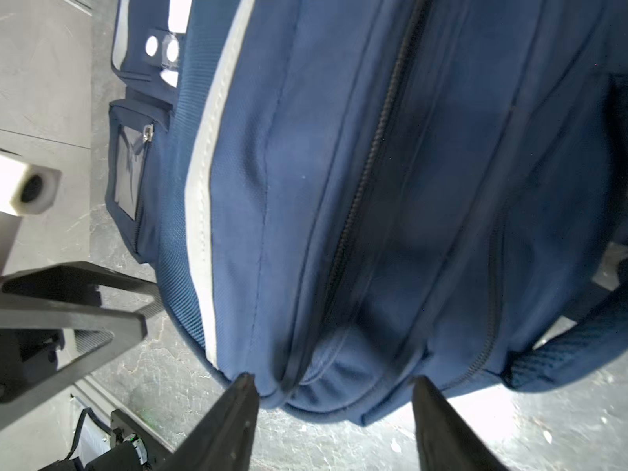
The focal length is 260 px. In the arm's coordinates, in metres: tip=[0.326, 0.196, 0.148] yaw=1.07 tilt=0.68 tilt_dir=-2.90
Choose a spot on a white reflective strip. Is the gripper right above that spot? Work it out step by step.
White reflective strip: at (198, 172)
Spot straight below the gripper: (421, 306)
Offset right in the image: about -0.058 m
Offset up in the image: about 0.075 m
Image right, in the arm's axes = (cos(yaw), sin(yaw)) = (cos(1.07), sin(1.07)) = (0.480, 0.877)
Image up, in the arm's axes = (-sin(yaw), cos(yaw)) = (-0.877, 0.480)
Move = offset right * image right + offset up * image up = -0.058 * (0.480, 0.877) + 0.075 * (-0.877, 0.480) = (-0.094, -0.015) m
Goal = tip + move = (0.326, 0.196) + (-0.094, -0.015) = (0.232, 0.181) m
Length of the move = sqrt((-0.094)^2 + (-0.015)^2) = 0.095 m
Lined up (within 0.02 m)? 0.095 >= 0.02, so no
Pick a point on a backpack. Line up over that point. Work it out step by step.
Backpack: at (334, 180)
Spot straight below the gripper: (421, 306)
Offset right in the image: about 0.003 m
Offset up in the image: about 0.067 m
Image right, in the arm's axes = (cos(yaw), sin(yaw)) = (cos(1.07), sin(1.07)) = (0.480, 0.877)
Image up, in the arm's axes = (-sin(yaw), cos(yaw)) = (-0.877, 0.480)
Move = offset right * image right + offset up * image up = 0.003 * (0.480, 0.877) + 0.067 * (-0.877, 0.480) = (-0.057, 0.035) m
Goal = tip + move = (0.326, 0.196) + (-0.057, 0.035) = (0.269, 0.231) m
Length of the move = sqrt((-0.057)^2 + 0.035^2) = 0.067 m
Already lined up (within 0.02 m)? 0.067 >= 0.02, so no
